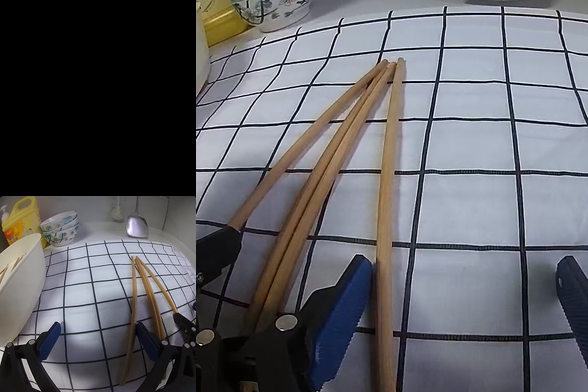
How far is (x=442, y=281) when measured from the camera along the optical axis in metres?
0.119

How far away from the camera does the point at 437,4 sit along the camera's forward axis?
28.5cm

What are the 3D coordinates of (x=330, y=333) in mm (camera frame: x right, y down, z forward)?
(-19, 39, 81)

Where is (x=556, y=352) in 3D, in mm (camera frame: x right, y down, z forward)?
(58, 60, 91)

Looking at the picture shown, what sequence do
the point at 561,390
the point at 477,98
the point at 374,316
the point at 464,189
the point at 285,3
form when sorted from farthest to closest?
the point at 285,3
the point at 477,98
the point at 464,189
the point at 374,316
the point at 561,390

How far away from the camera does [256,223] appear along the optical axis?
0.152m

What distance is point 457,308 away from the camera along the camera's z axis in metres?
0.111

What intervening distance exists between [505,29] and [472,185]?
0.480 feet

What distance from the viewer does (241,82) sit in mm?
249

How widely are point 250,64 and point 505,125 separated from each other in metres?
0.249

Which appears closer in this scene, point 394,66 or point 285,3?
point 394,66

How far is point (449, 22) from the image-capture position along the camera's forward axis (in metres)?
0.215

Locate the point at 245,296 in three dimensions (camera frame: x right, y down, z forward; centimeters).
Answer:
(-7.3, 4.7, 13.0)

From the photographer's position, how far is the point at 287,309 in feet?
0.405

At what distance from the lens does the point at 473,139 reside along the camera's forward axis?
0.514ft

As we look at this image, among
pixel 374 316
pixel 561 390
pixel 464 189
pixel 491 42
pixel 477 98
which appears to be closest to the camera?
pixel 561 390

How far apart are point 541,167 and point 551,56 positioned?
0.352 ft

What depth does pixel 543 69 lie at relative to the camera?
18.1 cm

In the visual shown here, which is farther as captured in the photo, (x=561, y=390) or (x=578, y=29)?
(x=578, y=29)

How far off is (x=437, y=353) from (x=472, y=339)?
1.4 centimetres

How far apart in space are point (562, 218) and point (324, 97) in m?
0.168

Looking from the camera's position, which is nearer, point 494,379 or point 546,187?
point 494,379

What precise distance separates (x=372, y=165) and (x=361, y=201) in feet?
0.071
